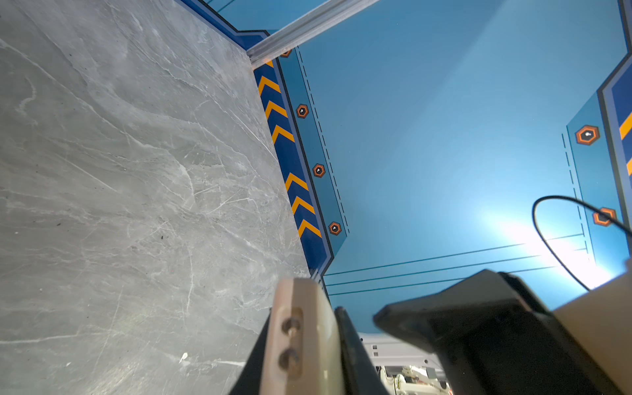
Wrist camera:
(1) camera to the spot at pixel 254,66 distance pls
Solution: around 769 mm
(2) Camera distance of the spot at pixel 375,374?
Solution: around 61 mm
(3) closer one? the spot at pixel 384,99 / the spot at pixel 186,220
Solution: the spot at pixel 186,220
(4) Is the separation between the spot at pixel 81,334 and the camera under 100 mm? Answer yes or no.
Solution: no
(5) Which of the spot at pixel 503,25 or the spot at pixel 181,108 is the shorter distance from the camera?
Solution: the spot at pixel 181,108
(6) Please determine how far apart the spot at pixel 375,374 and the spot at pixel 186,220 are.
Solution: around 369 mm
